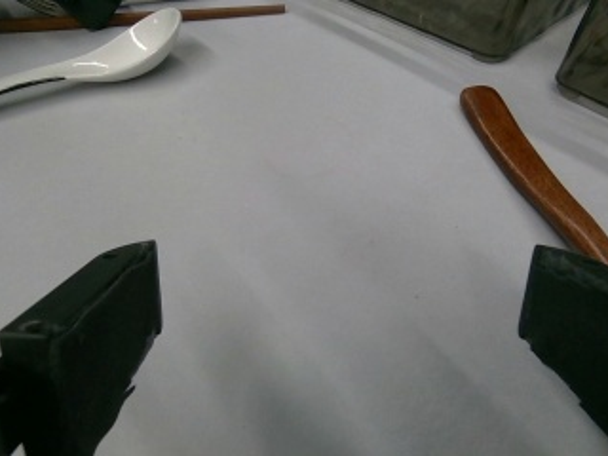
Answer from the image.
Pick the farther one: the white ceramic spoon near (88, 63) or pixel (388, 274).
white ceramic spoon near (88, 63)
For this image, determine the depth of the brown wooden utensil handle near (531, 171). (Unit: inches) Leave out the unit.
6.0
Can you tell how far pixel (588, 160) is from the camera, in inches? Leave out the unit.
6.2
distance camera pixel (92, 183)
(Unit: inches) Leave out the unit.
6.9
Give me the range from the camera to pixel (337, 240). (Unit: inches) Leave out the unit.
5.8
